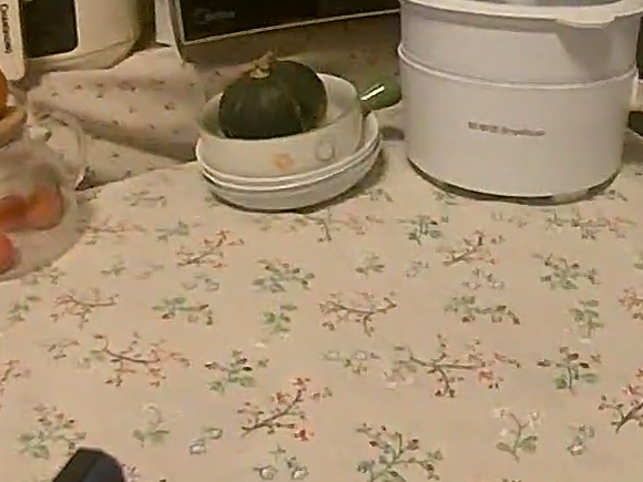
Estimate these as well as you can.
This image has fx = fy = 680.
To tow the white electric pot at x=518, y=91 closer to the centre of the photo, which side of it should the rope be tied to, left or right? Answer: Left.
Moving sideways at a steady speed, the white electric pot at x=518, y=91 would exit the picture quickest by heading which way, right or left? Answer: Right.
